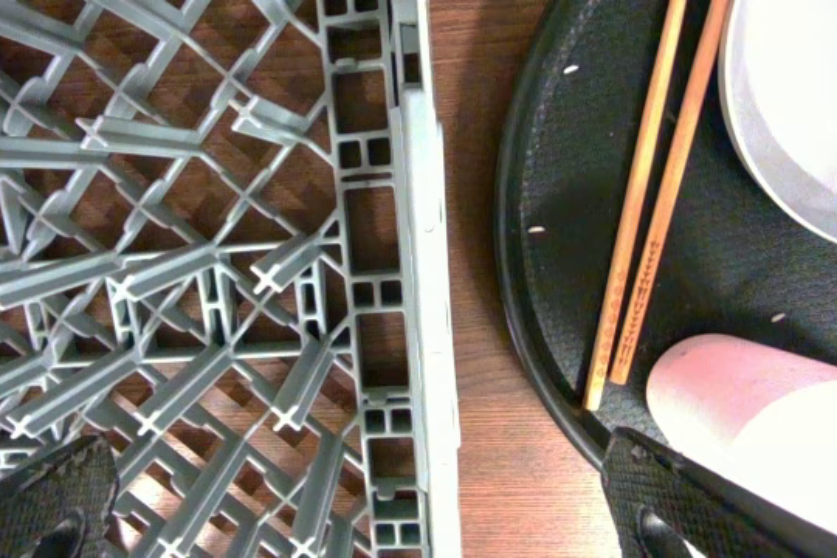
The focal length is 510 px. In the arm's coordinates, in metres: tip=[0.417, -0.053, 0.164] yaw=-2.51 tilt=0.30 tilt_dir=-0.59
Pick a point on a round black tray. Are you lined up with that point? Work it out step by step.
Round black tray: at (750, 270)
Going straight down, the gripper lands at: (396, 294)
Gap right in the picture ≈ 0.169 m
Gap up in the picture ≈ 0.015 m
Picture right, in the arm's axes = (cos(yaw), sin(yaw)) = (cos(-2.51), sin(-2.51)) = (-0.807, -0.590)
Picture up, in the arm's axes = (-sin(yaw), cos(yaw)) = (0.590, -0.807)
Move = gap right × picture right + gap up × picture up = 0.169 × (-0.807, -0.590) + 0.015 × (0.590, -0.807) = (-0.128, -0.112) m
Goal = tip + move = (0.417, -0.053) + (-0.128, -0.112) = (0.289, -0.165) m
Distance to move = √((-0.128)² + (-0.112)²) = 0.170 m
Lined up (within 0.02 m)? 0.170 ≥ 0.02, so no
